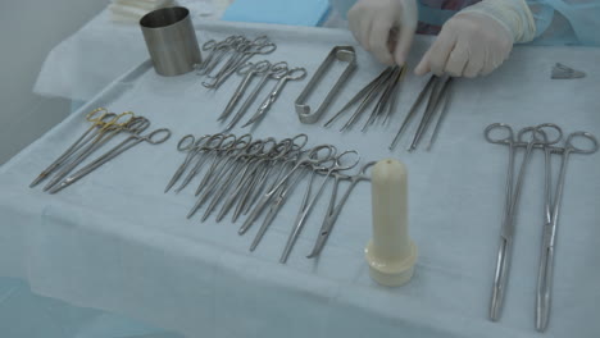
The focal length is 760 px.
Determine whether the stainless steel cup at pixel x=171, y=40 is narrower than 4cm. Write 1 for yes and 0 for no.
0
